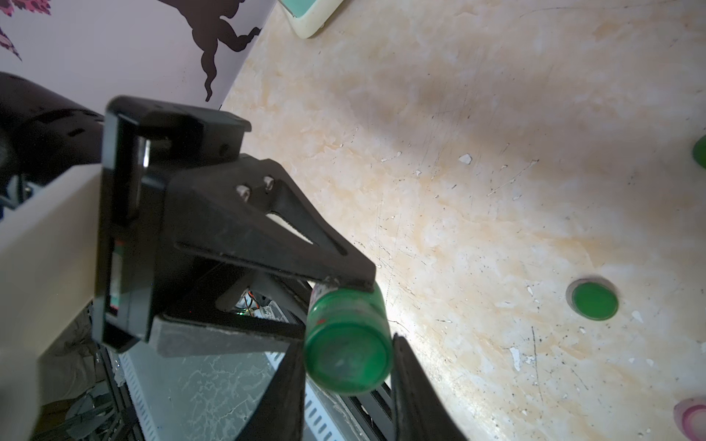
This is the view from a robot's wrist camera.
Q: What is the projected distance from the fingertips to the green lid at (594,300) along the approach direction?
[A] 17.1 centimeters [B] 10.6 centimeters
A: [B] 10.6 centimeters
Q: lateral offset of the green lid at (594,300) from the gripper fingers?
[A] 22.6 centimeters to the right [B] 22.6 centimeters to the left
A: [A] 22.6 centimeters to the right
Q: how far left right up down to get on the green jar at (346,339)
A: 0.0 centimeters to the right, 1.3 centimeters up
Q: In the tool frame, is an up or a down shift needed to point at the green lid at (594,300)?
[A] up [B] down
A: [B] down
